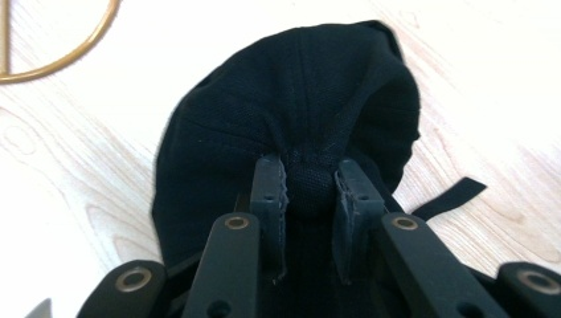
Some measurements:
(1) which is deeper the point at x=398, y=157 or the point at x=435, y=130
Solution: the point at x=435, y=130
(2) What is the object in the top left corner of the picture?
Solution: It is a curved, gold-coloured rod or wire.
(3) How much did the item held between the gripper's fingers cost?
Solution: The photo can't tell us that.
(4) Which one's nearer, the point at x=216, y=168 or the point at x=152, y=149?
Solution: the point at x=216, y=168
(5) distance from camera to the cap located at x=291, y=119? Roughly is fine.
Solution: 11 cm
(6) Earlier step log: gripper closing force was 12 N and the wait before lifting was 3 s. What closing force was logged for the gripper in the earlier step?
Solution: 12 N
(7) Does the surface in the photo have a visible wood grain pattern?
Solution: Yes, it does.
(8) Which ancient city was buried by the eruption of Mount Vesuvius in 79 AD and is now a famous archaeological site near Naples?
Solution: Pompeii
